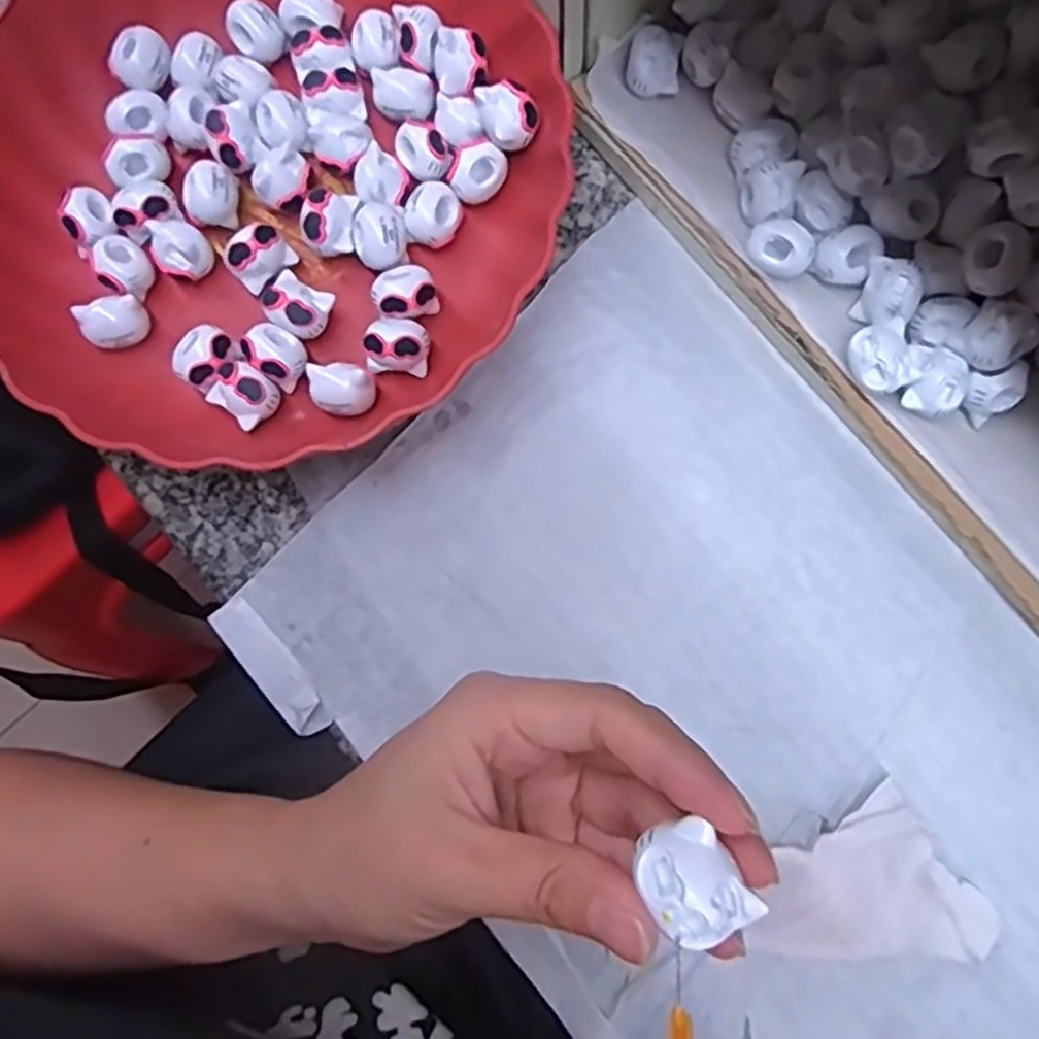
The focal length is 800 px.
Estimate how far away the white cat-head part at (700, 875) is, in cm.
16.8
